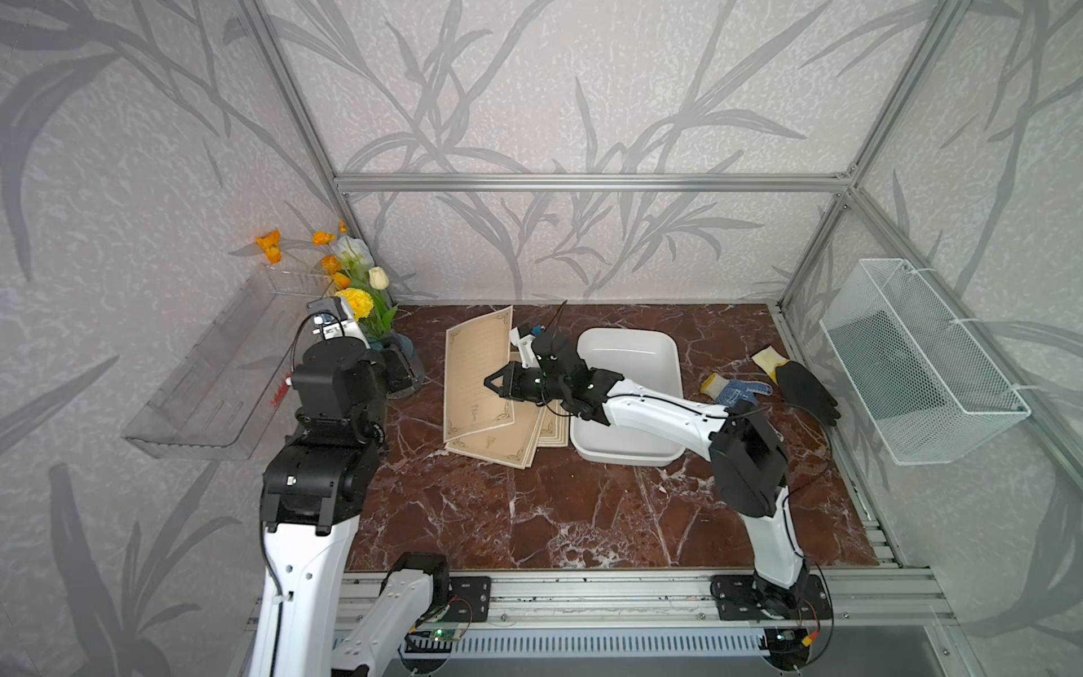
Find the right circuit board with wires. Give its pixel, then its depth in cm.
(788, 650), 72.6 cm
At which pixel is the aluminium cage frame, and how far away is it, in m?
(846, 185), 0.957 m
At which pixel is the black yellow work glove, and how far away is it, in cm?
(813, 402), 100.6 cm
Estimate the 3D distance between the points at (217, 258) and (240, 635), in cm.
64.8
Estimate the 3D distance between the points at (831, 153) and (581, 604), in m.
1.08
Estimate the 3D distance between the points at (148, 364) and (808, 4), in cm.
118.6
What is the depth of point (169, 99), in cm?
59.1
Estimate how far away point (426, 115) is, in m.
0.87
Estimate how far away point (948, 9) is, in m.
0.71
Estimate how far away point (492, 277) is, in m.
1.21
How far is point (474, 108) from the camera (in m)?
0.86
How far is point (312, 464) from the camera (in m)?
0.39
